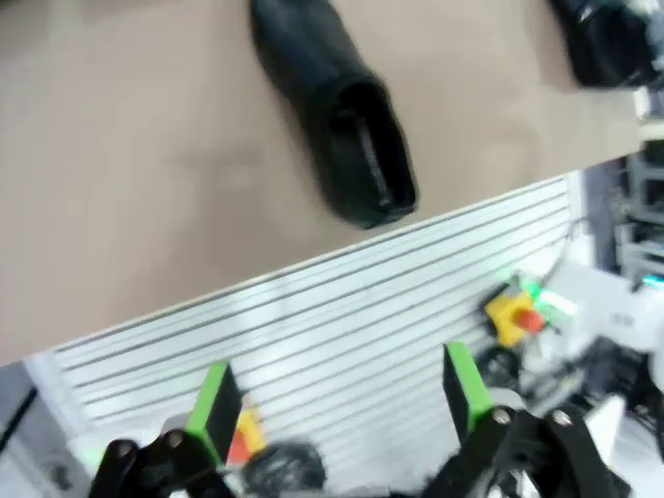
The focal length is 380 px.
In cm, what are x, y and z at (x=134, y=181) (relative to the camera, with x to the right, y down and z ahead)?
(-17.9, -6.7, 30.5)

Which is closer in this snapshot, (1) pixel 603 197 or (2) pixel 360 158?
(2) pixel 360 158

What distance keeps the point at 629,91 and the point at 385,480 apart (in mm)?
910

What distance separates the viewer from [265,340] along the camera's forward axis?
523 mm

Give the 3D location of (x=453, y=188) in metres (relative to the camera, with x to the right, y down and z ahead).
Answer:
(0.138, -0.077, 0.415)

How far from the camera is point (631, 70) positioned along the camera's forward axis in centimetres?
37.2

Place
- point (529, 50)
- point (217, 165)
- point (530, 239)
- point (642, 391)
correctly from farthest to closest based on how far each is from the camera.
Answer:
point (642, 391) > point (530, 239) > point (529, 50) > point (217, 165)

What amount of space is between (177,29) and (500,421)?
14.72 inches

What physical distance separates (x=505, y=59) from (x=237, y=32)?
0.332 metres

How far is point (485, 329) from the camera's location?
657mm

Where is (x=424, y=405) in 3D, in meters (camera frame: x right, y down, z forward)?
(0.169, 0.277, 0.649)

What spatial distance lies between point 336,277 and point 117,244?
309 mm

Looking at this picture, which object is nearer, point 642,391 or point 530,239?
point 530,239

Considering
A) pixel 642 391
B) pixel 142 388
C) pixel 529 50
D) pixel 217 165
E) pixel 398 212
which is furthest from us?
pixel 642 391

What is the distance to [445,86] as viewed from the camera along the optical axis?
1.268 feet

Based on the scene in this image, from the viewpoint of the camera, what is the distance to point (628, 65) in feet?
1.221

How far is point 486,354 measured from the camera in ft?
2.184

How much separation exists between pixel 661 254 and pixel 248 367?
8.726ft

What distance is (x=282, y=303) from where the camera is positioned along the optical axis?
0.520 meters

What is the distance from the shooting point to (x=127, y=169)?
300 millimetres

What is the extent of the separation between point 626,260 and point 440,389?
2.312m

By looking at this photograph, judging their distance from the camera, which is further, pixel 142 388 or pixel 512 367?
pixel 512 367

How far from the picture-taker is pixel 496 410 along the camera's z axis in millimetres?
96
